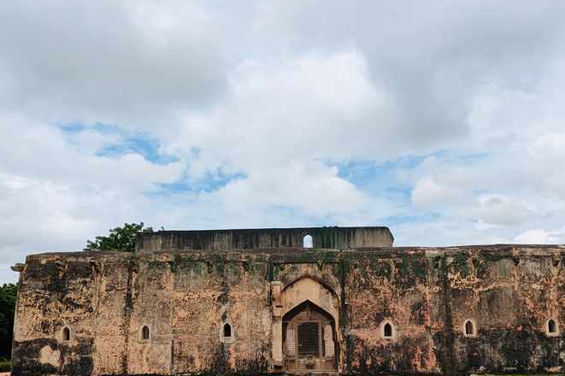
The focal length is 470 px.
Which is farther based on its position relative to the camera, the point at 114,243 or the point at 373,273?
the point at 114,243

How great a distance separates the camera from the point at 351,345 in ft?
60.1

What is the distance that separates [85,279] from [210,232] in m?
7.20

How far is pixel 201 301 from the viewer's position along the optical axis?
19.5m

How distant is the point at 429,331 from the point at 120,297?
512 inches

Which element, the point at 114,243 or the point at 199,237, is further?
the point at 114,243

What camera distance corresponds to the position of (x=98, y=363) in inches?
755

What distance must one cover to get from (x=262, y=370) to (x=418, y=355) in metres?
6.30

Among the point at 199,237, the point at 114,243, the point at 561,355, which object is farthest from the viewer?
the point at 114,243

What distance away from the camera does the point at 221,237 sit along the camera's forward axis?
2558 centimetres

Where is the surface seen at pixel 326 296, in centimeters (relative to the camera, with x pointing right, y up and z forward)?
(185, -467, 1930)

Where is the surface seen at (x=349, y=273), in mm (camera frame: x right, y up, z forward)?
(2818, -3670, 19378)

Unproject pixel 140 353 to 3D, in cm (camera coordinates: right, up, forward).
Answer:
(-585, -695, 1912)

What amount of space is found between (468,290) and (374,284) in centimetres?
387

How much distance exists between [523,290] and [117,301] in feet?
55.7

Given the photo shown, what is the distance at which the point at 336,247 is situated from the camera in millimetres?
24940

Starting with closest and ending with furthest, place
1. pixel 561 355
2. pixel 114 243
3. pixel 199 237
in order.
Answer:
1. pixel 561 355
2. pixel 199 237
3. pixel 114 243

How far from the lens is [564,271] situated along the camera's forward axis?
1879 cm

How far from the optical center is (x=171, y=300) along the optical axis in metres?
19.7

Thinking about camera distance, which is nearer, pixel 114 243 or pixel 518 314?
pixel 518 314

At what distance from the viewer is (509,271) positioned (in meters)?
18.9

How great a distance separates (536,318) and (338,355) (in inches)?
324

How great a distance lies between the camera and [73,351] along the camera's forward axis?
766 inches
